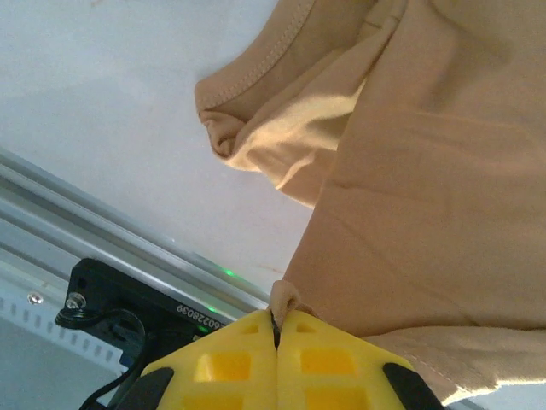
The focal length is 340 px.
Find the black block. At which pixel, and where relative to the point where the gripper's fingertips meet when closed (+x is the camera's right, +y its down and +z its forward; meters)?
(120, 295), offset (-0.110, 0.030, 0.144)

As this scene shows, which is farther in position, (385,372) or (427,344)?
(427,344)

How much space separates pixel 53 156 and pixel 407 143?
0.199 metres

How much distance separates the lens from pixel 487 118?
0.141 metres

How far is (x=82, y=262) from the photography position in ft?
0.764

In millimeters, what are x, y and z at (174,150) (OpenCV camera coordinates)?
(-54, -29, 182)

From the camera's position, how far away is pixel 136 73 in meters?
0.165

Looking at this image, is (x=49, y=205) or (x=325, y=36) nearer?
(x=325, y=36)

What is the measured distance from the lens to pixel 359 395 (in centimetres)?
5.8

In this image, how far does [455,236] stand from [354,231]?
0.157ft

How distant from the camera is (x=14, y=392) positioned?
33.5 centimetres

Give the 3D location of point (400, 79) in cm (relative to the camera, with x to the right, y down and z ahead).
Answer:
(5.3, -5.2, 13.8)

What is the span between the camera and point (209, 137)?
0.158 m

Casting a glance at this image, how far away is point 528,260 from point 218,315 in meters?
0.185

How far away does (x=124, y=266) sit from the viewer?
0.234m

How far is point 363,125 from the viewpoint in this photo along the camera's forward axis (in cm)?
14.6

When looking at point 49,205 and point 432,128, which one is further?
point 49,205

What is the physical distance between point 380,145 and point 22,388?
406 millimetres
